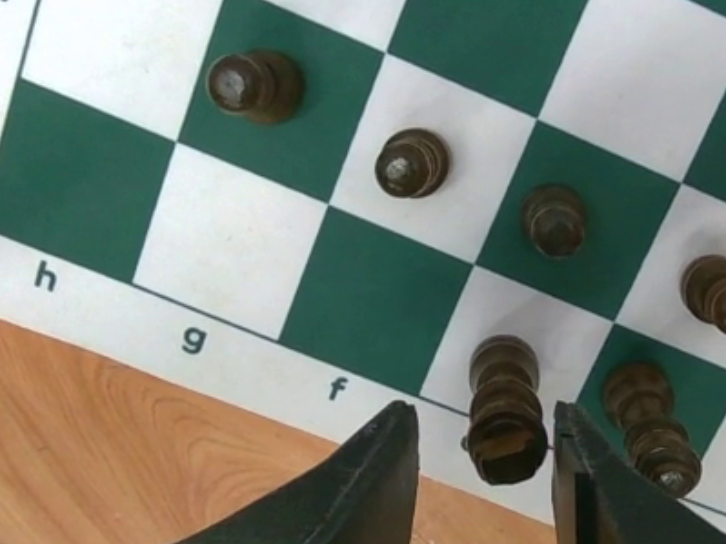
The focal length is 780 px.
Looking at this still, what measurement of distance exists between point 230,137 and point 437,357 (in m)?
0.071

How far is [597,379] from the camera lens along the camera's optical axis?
18.7 cm

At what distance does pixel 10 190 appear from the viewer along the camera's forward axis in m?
0.202

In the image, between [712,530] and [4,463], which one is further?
[4,463]

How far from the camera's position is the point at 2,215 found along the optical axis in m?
0.204

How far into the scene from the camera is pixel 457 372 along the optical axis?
0.634 feet

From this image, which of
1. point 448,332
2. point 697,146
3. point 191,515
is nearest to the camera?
point 697,146

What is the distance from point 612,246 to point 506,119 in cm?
3.9

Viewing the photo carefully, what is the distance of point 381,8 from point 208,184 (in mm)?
57

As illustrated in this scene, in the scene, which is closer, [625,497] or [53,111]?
[625,497]

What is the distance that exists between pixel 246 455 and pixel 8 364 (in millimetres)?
63

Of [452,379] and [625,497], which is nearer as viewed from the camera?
[625,497]

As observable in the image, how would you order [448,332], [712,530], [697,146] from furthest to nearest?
[448,332]
[697,146]
[712,530]

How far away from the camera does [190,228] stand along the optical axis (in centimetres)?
19.7

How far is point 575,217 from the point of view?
0.515ft

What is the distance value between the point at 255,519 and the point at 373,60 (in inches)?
4.66

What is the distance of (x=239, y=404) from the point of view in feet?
0.672

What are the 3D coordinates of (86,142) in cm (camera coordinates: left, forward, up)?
(6.2, 19.6, 2.9)

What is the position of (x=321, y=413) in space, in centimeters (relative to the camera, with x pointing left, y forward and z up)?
(1.0, 20.2, -3.6)

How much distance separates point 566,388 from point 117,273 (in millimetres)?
113

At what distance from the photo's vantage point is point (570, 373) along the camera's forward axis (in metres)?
0.188

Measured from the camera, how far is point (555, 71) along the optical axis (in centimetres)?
17.4

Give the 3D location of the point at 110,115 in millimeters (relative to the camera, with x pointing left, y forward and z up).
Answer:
(56, 194, 35)
